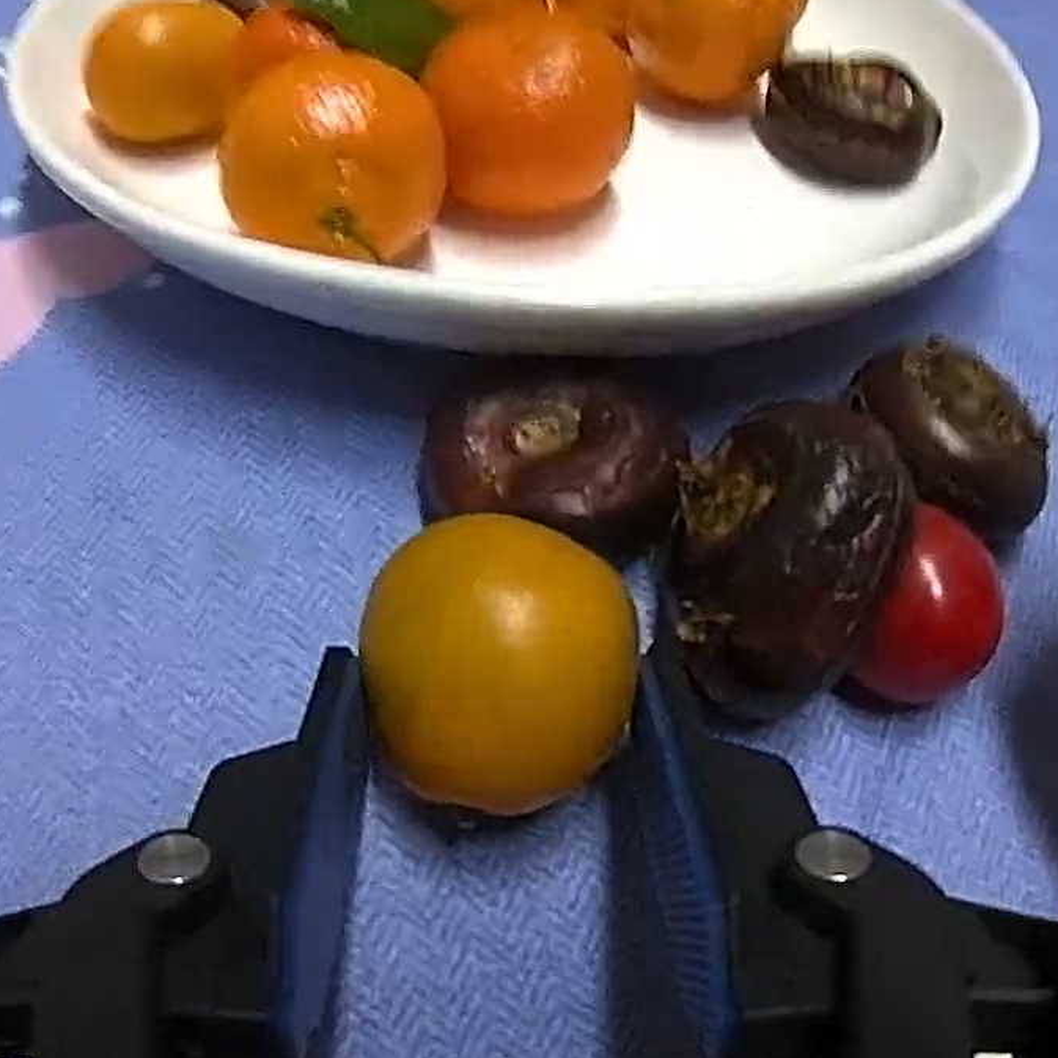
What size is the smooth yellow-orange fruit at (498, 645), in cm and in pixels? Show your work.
Actual size ~ 3.7 cm
Edge pixels: (498, 514), (498, 818)
Apparent size = 818 - 514 = 304 px
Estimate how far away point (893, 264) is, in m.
0.147
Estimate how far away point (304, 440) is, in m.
0.167
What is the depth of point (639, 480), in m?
0.141
